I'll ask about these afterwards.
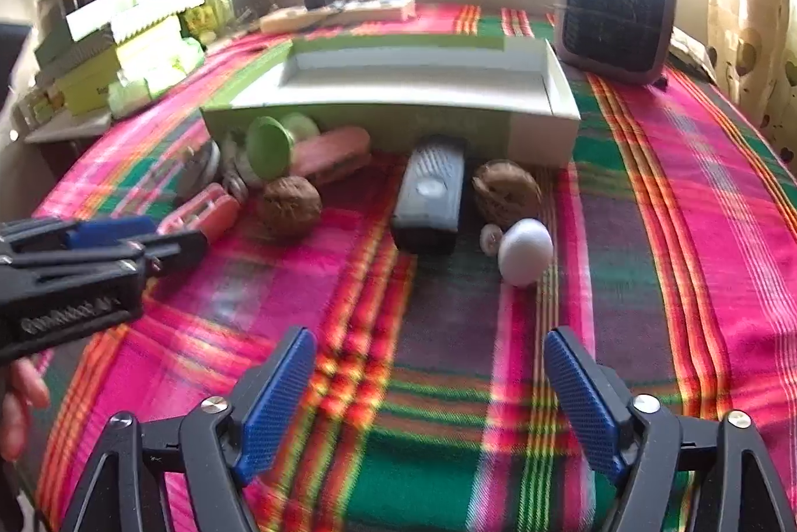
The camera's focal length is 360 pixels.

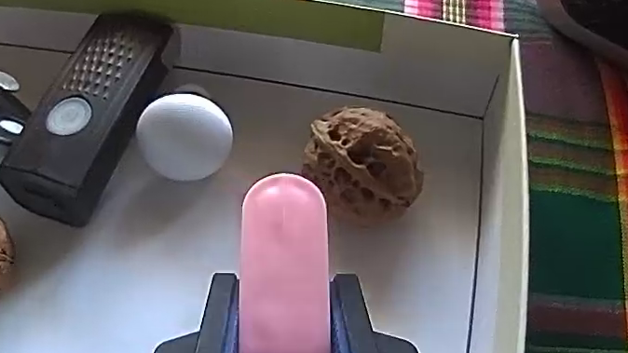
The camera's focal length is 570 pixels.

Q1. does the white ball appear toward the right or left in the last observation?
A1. Left

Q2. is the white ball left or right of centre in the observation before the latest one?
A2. Right

